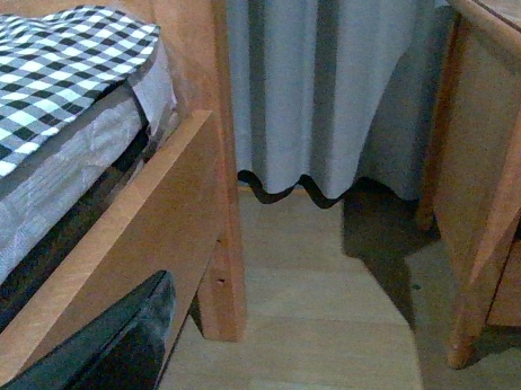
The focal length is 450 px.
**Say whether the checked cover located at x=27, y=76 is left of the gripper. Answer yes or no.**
yes

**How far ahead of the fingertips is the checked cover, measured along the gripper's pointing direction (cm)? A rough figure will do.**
22 cm

